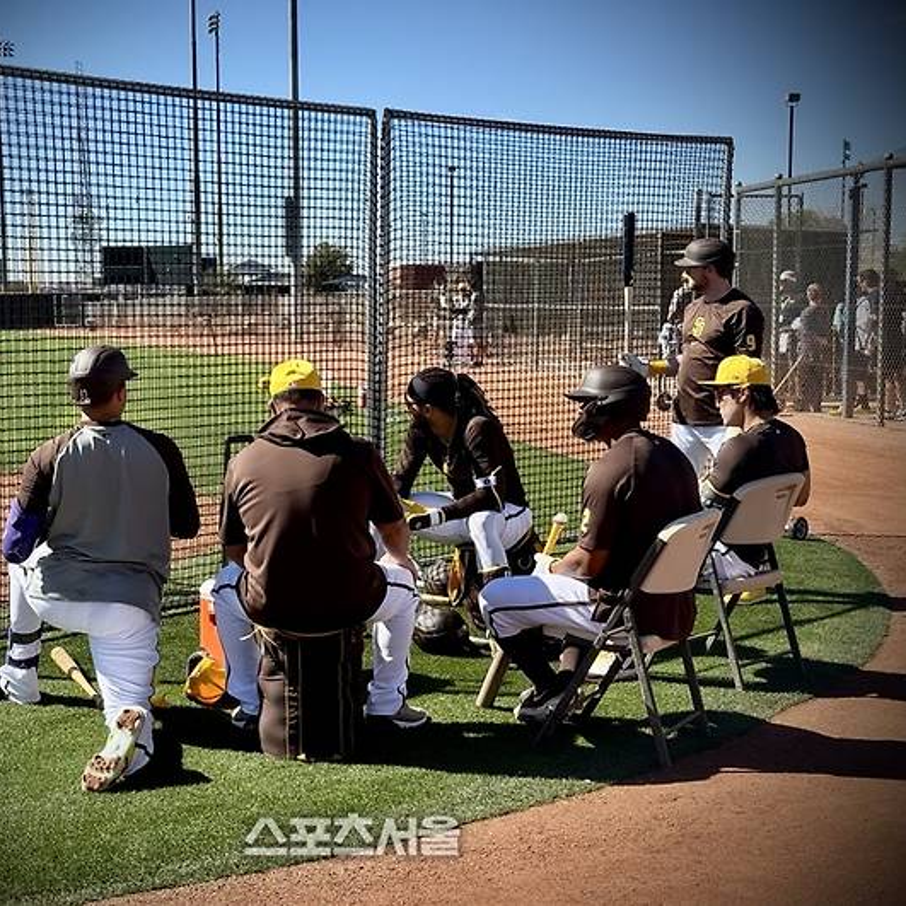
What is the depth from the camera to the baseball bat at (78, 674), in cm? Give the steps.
Edges: (52, 648), (101, 700)
Physical size parallel to the image plane ≈ 37.1 cm
Apparent size = √((101 − 52)² + (700 − 648)²) = 71 px
Focal length ≈ 1190 px
Distance from the camera = focal length × physical size / apparent size = 1190 × 37.1 / 71 = 621.8 cm
